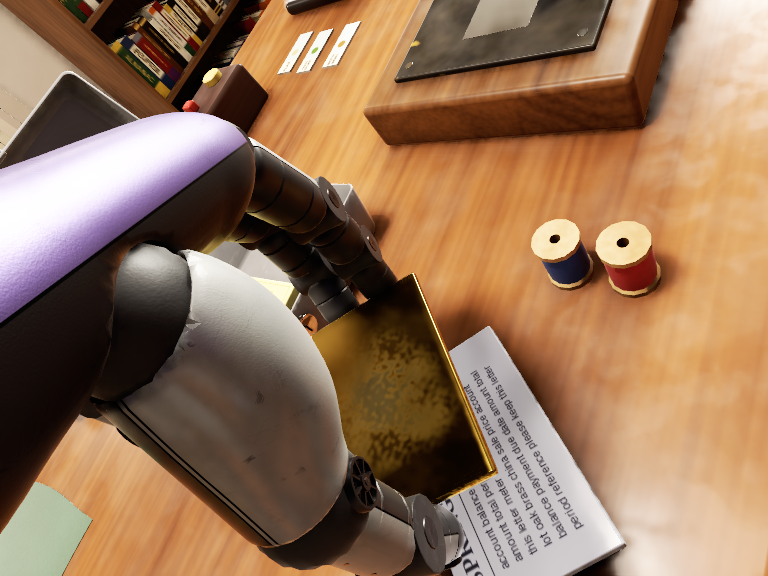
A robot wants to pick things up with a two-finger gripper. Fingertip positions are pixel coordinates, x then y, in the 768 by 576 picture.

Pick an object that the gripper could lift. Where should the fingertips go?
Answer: [[610, 310], [655, 232]]

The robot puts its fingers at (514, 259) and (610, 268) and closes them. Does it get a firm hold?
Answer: No

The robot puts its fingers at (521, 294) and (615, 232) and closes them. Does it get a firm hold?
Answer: No

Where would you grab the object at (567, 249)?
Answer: [[561, 316], [575, 216]]

